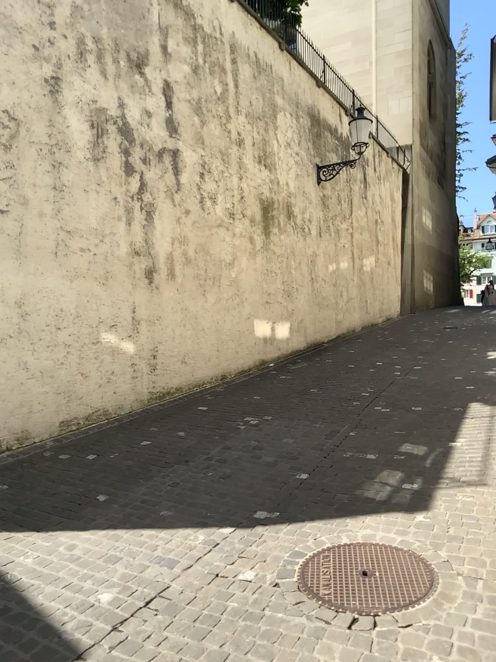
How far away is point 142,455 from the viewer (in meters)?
4.91

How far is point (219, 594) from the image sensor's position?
111 inches

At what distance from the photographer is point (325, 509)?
3840mm

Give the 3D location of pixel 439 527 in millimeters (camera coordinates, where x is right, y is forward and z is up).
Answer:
(1200, 3473, -1251)

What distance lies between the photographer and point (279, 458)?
4.83 meters

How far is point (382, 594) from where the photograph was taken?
274 cm

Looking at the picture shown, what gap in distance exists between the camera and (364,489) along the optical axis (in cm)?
411

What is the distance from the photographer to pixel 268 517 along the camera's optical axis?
12.4ft

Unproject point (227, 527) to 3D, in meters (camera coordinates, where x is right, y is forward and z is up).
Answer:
(-0.14, 3.65, -1.32)

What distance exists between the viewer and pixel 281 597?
109 inches

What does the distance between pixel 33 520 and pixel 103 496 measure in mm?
552

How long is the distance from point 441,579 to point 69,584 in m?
1.95

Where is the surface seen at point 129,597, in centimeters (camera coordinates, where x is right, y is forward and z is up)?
(-61, 281, -137)

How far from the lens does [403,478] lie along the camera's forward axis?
4.22m
